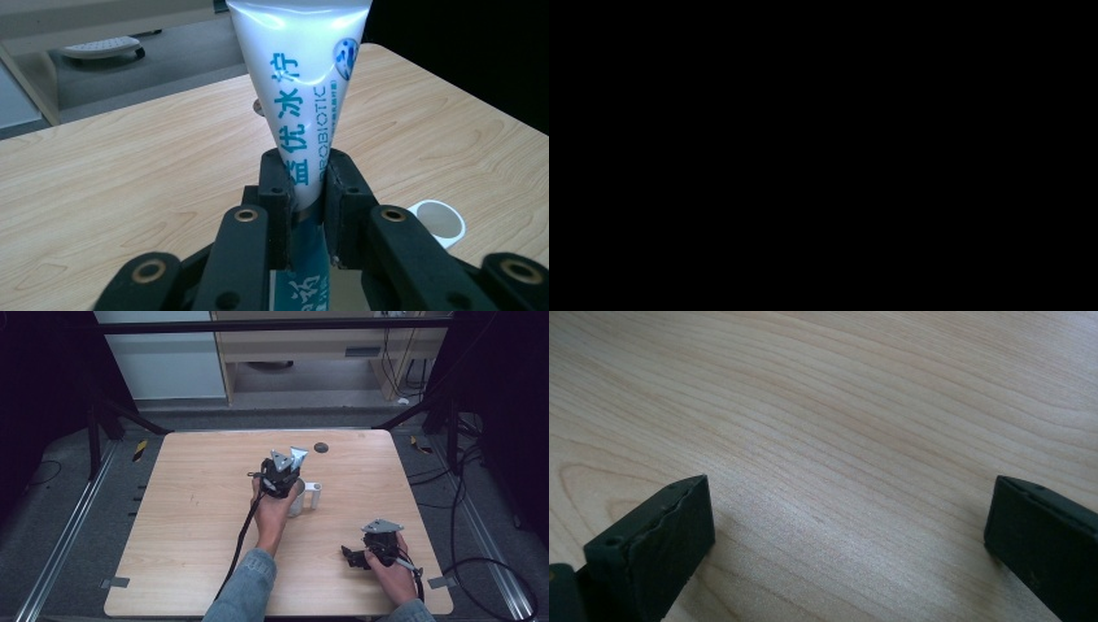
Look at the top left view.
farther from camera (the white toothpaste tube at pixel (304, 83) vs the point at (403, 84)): the point at (403, 84)
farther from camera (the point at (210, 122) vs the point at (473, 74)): the point at (473, 74)
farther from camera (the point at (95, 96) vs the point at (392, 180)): the point at (95, 96)
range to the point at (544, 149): 30 centimetres
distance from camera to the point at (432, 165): 28 centimetres
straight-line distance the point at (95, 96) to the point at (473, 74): 169 centimetres
